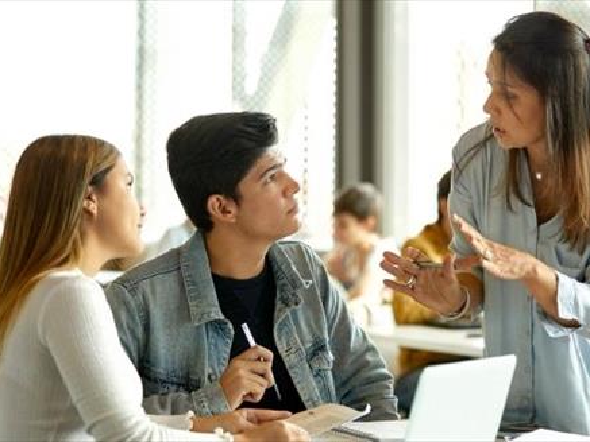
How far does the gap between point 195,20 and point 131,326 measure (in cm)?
432

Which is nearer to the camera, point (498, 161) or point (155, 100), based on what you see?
point (498, 161)

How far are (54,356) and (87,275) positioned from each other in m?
0.19

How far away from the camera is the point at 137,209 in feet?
7.83

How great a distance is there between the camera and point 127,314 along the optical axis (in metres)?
2.70

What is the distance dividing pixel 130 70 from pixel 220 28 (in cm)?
50

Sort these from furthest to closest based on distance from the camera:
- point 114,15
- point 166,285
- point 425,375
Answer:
point 114,15, point 166,285, point 425,375

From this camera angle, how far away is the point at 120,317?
270 centimetres

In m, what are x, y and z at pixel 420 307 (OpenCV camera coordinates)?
(0.51, 0.35, 5.81)

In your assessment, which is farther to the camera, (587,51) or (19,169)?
(587,51)

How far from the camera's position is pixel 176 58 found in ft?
22.4

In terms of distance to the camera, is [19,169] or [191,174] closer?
[19,169]

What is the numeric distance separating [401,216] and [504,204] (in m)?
4.99

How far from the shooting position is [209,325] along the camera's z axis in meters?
2.72

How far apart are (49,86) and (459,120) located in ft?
7.18

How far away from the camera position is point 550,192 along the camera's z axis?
283cm

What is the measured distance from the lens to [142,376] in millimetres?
2720

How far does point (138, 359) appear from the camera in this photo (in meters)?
2.71

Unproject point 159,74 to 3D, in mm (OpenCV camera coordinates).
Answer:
(-640, -694, 6793)

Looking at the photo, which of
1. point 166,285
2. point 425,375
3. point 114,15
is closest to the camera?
point 425,375

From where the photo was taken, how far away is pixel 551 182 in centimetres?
282

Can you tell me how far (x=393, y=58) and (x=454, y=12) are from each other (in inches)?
20.9

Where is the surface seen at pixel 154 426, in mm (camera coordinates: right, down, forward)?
(-212, 311, 2164)
